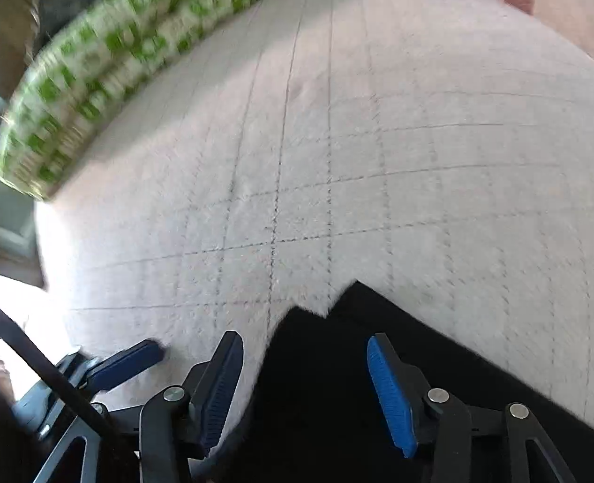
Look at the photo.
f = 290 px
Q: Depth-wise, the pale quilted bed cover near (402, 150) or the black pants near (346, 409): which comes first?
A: The black pants is the nearer one.
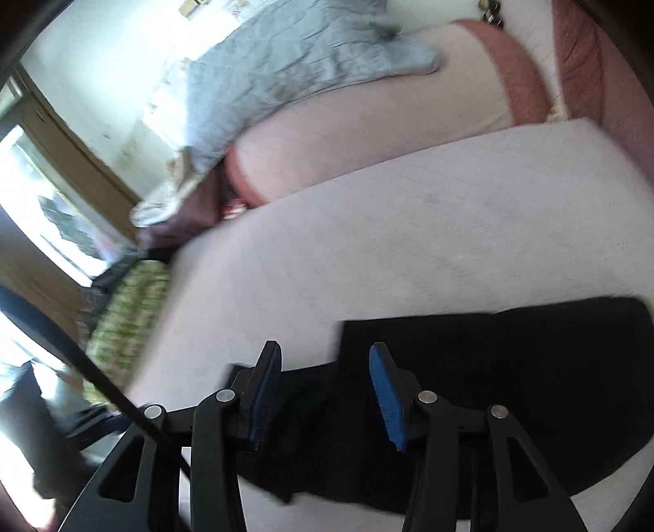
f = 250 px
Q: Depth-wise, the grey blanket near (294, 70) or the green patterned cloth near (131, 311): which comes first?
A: The grey blanket is the nearer one.
